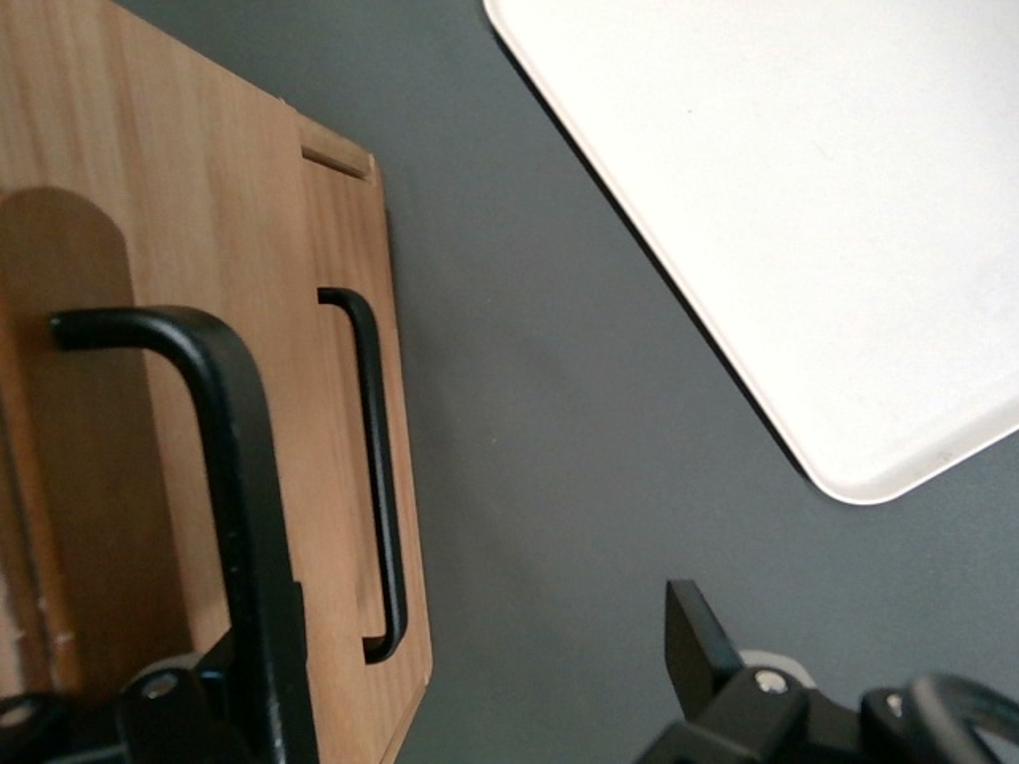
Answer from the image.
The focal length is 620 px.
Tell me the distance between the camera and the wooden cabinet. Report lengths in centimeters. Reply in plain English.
Around 15.3 cm.
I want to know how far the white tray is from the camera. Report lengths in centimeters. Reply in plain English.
Roughly 33.8 cm.
